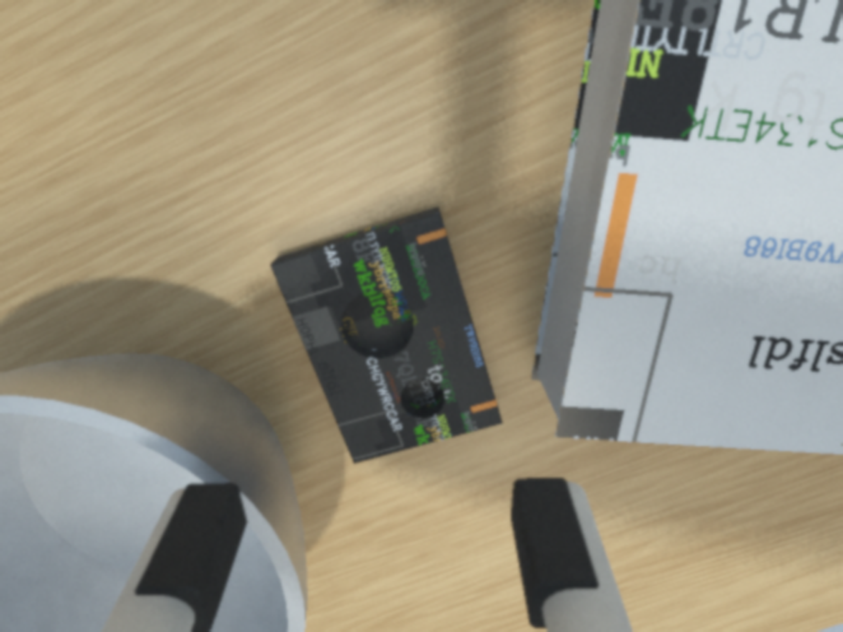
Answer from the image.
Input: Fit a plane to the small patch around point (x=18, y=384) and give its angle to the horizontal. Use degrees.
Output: Roughly 82°
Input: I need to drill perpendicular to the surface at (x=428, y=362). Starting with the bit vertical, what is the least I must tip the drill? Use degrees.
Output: Roughly 0°
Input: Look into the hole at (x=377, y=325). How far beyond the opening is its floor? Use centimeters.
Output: Roughly 0.5 cm
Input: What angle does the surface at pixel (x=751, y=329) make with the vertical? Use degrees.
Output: Roughly 90°
